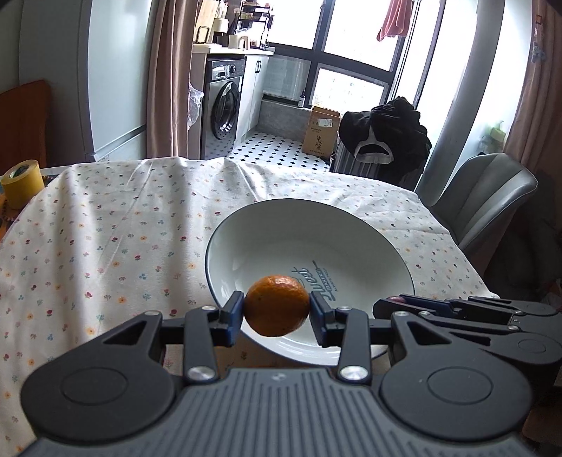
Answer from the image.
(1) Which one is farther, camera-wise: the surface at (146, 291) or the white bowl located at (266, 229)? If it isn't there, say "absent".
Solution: the white bowl located at (266, 229)
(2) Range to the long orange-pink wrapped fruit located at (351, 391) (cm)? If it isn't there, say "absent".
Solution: absent
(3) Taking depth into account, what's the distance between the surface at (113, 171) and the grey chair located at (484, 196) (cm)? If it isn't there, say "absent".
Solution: 125.0 cm
